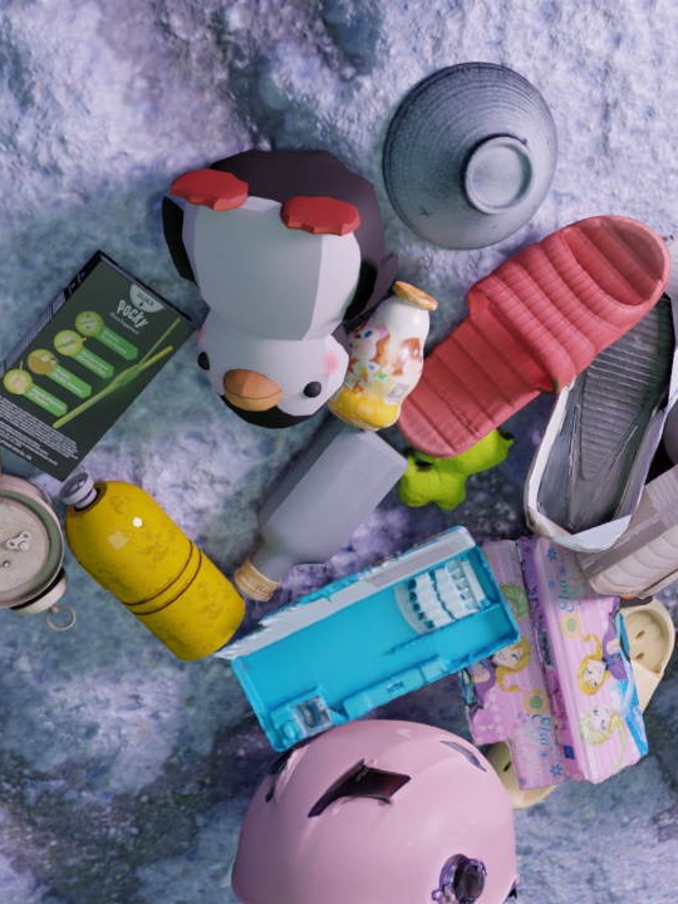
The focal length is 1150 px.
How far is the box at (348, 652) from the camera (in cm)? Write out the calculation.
Endpoints: (247, 695), (496, 580)
True span ≈ 22.3 cm
Span in the image = √((496 − 247)² + (695 − 580)²) = 274 px
Depth = focal length × true span / span in the image = 1150 × 22.3 / 274 = 93.6 cm
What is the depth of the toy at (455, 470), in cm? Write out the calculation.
Endpoints: (397, 485), (505, 459)
True span ≈ 9.0 cm
Span in the image = √((505 − 397)² + (485 − 459)²) = 111 px
Depth = focal length × true span / span in the image = 1150 × 9.0 / 111 = 93.2 cm
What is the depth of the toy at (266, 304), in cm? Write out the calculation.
Endpoints: (278, 151), (278, 427)
True span ≈ 19.0 cm
Span in the image = 427 − 151 = 276 px
Depth = focal length × true span / span in the image = 1150 × 19.0 / 276 = 79.2 cm
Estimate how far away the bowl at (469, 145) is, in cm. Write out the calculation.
Endpoints: (469, 62), (469, 250)
True span ≈ 13.4 cm
Span in the image = 250 − 62 = 188 px
Depth = focal length × true span / span in the image = 1150 × 13.4 / 188 = 82.0 cm
